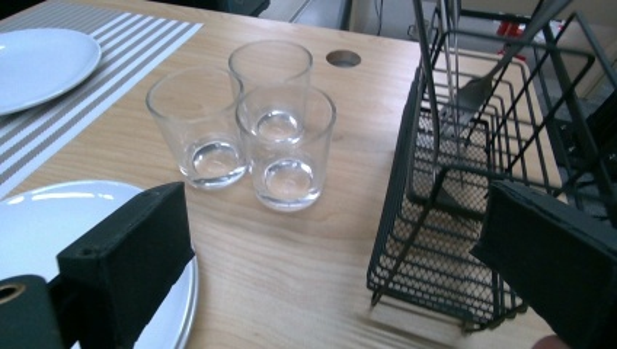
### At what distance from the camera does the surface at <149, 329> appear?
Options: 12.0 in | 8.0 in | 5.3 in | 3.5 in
8.0 in

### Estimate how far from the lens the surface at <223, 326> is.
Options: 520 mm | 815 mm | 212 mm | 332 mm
212 mm

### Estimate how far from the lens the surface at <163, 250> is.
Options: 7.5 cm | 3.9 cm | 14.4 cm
7.5 cm

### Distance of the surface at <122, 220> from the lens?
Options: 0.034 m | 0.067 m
0.067 m

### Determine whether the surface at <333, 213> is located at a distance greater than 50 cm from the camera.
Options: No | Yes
No

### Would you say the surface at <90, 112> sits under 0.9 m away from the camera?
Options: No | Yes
Yes

